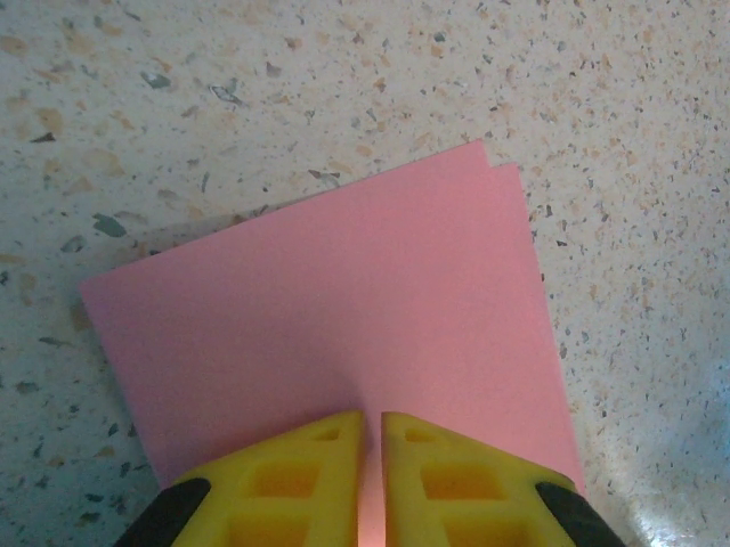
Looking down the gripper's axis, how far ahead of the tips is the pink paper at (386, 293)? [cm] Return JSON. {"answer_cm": 2}
